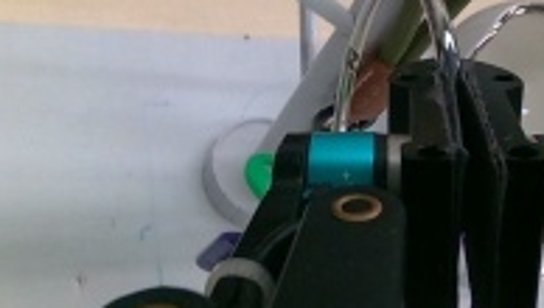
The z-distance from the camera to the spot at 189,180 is 324 mm.
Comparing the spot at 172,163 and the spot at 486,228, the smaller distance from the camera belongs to the spot at 486,228.
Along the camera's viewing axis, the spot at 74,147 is 315 mm out.
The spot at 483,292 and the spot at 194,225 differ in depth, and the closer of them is the spot at 483,292.
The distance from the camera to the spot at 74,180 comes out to 308 mm.
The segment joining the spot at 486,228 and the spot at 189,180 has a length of 253 mm.
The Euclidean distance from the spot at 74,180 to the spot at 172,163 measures 45 mm.
